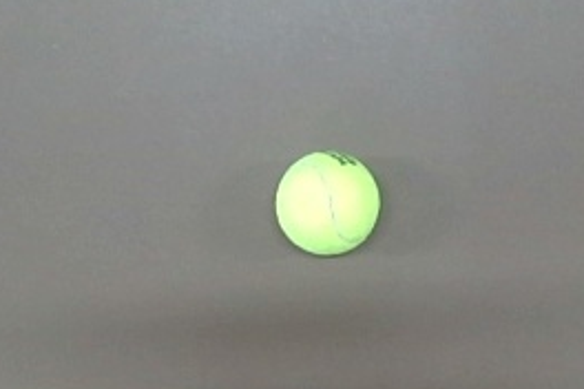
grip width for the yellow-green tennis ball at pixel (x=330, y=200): 6.3 centimetres
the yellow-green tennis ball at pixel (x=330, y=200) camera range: 52.2 centimetres
